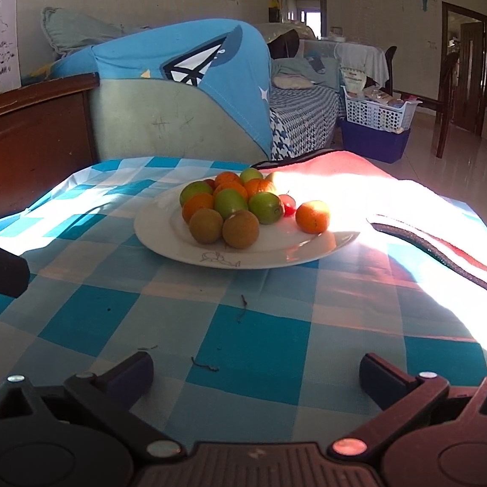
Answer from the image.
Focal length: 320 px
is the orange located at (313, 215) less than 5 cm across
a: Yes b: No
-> a
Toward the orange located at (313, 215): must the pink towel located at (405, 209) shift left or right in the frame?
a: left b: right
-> a
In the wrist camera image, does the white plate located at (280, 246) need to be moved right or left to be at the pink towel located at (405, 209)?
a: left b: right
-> b
